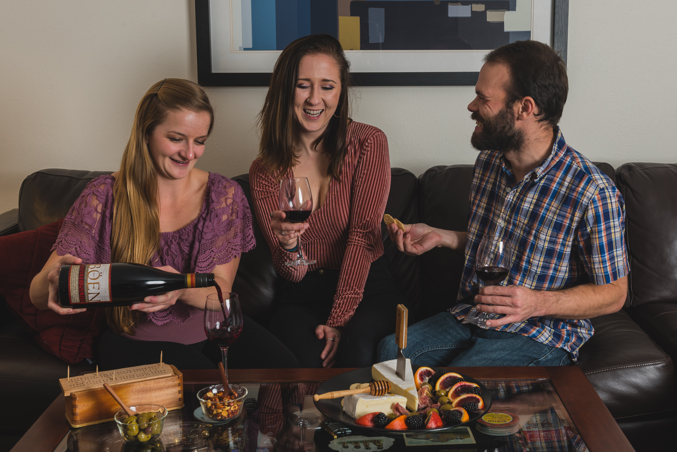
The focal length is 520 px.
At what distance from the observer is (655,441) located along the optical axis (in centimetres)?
167

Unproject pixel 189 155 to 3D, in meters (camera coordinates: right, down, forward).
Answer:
(-0.47, -0.22, 1.65)

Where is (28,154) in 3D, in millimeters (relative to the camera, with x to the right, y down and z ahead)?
(-1538, -353, 2584)

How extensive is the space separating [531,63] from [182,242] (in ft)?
4.04

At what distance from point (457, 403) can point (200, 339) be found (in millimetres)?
917

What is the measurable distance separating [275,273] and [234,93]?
0.92 meters

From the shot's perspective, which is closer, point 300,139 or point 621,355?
point 621,355

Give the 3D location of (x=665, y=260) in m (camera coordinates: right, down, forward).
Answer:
(1.30, 0.14, 2.07)

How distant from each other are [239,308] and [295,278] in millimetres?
815

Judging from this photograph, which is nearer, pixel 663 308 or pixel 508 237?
pixel 508 237

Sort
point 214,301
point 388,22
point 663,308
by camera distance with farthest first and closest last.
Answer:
point 388,22
point 663,308
point 214,301

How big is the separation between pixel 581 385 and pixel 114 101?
2.32 meters

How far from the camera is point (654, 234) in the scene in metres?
2.08

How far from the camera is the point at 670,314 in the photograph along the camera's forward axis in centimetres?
193

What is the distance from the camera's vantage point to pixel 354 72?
2.42 meters

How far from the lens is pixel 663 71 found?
7.82 ft

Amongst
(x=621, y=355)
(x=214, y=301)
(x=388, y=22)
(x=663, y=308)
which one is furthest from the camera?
(x=388, y=22)

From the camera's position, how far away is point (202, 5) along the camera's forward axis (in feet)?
7.81

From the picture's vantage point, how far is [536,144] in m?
1.62

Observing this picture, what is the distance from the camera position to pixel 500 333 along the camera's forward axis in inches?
63.7

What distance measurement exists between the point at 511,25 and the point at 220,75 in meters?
1.36

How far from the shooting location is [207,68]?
2439 millimetres

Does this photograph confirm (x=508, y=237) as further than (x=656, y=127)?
No
